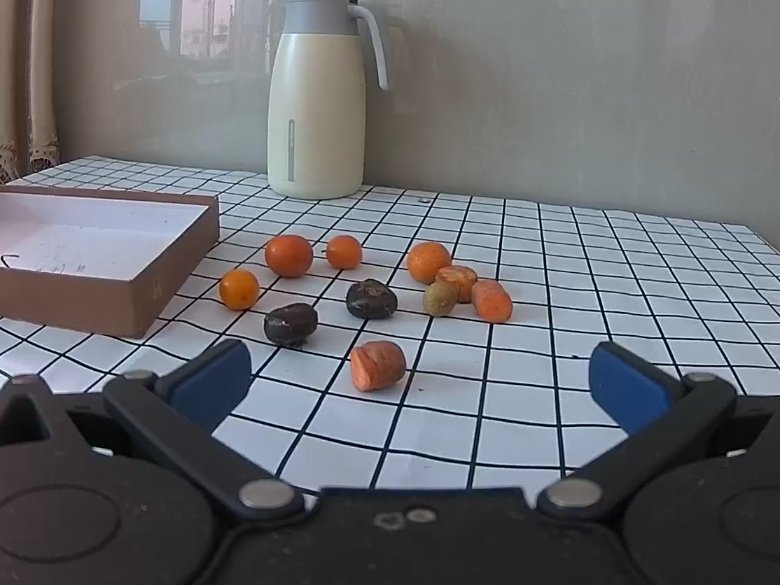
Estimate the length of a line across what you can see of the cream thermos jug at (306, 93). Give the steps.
True size ≈ 12.6 cm
Edges: (270, 90), (364, 98)
Apparent size = √((364 - 270)² + (98 - 90)²) = 94 px
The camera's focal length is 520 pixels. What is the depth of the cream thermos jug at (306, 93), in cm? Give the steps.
Distance from the camera = focal length · true size / apparent size = 520 · 12.6 / 94 = 69.7 cm
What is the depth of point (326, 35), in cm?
62.7
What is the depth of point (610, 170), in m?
0.72
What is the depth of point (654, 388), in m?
0.10
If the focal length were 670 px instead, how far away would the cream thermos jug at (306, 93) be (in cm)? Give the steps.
Distance from the camera = focal length · true size / apparent size = 670 · 12.6 / 94 = 89.8 cm
